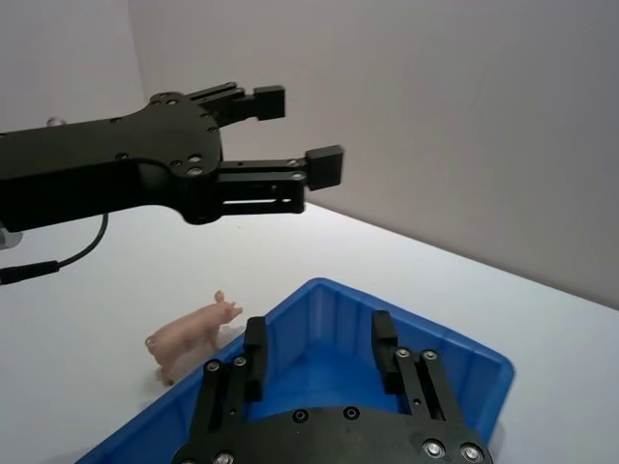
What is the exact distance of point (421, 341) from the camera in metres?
0.304

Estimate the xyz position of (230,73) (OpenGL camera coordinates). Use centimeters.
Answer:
(-13.6, 28.1, -67.2)

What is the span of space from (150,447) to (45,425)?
0.461 feet

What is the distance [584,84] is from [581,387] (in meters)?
0.290

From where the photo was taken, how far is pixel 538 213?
446mm

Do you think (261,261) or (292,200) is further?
(261,261)

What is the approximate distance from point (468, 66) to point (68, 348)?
0.530 meters

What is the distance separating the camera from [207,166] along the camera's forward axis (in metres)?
0.159

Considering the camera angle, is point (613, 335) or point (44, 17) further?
point (44, 17)

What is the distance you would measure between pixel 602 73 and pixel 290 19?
0.397 m

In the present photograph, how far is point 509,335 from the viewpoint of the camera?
1.284 feet

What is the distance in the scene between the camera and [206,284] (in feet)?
1.538

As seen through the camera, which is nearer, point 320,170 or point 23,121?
point 320,170

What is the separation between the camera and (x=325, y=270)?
493 millimetres

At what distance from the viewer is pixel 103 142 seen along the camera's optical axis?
6.48 inches

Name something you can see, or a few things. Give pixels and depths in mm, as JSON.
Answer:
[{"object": "pale pink doll", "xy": [194, 333], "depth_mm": 339}, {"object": "box", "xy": [464, 342], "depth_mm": 286}]

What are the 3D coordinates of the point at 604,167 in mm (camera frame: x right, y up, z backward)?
(307, 67, -391)

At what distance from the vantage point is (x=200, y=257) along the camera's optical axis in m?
0.517
